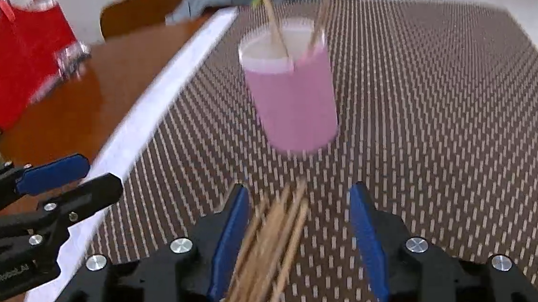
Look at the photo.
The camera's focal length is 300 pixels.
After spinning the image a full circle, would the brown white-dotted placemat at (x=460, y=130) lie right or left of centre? right
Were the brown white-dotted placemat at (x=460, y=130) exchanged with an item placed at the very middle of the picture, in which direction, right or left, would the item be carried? right
